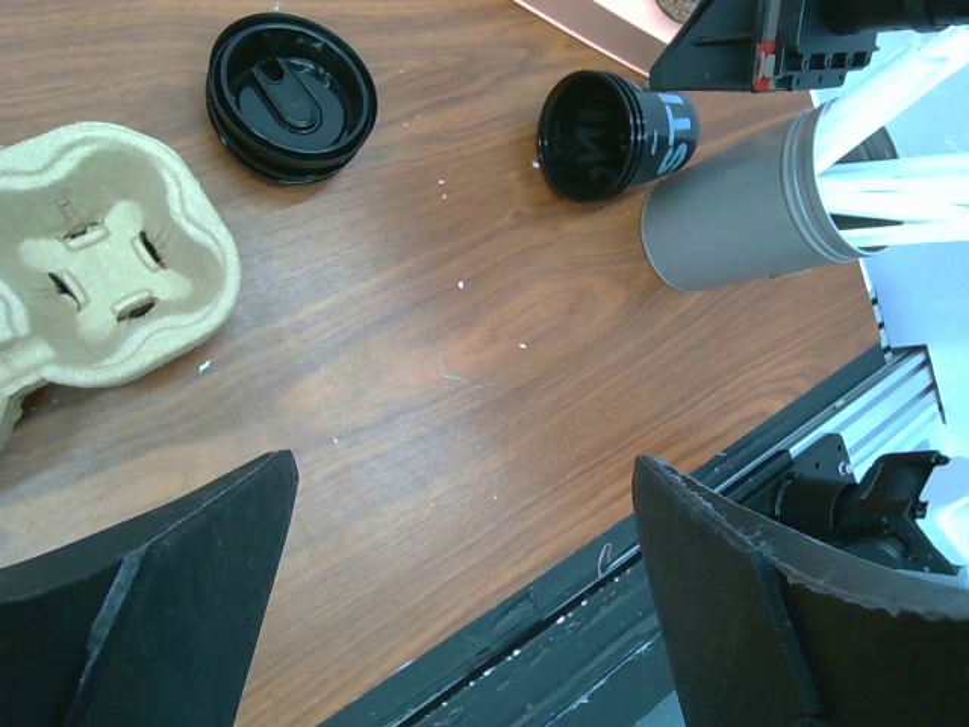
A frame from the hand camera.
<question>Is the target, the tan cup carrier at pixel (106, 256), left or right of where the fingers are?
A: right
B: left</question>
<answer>B</answer>
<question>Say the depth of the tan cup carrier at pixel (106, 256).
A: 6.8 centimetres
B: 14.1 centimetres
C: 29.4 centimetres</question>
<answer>C</answer>
